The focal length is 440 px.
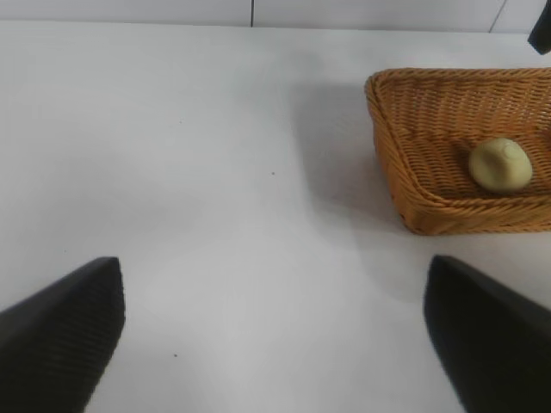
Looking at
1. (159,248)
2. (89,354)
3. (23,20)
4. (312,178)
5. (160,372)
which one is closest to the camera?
(89,354)

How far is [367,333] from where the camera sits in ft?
1.258

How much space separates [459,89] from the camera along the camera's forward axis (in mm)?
505

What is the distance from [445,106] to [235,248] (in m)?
0.295

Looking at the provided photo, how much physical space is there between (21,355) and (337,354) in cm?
32.5

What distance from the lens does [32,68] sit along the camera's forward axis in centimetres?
56.8

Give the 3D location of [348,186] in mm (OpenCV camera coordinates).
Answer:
(78, -9, 487)

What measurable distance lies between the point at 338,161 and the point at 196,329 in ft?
0.810

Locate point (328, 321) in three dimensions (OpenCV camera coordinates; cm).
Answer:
(4.5, 11.1, 38.7)

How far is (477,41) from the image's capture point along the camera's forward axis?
700mm

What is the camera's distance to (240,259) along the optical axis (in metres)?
0.419

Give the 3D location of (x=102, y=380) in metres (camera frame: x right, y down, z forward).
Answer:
(-0.133, 0.143, 0.342)

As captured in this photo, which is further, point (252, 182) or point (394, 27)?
point (394, 27)

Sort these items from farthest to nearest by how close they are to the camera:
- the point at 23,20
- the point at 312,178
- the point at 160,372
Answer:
the point at 23,20, the point at 312,178, the point at 160,372

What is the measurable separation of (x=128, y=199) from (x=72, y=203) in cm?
5.3

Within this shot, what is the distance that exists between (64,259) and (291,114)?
30.3 cm

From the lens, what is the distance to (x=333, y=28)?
70.2 cm

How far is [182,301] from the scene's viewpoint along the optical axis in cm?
38.8

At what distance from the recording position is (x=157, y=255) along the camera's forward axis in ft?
1.359

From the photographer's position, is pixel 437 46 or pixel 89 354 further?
pixel 437 46

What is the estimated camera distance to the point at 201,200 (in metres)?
0.458

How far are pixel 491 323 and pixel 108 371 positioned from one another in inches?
12.93

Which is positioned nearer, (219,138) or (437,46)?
(219,138)
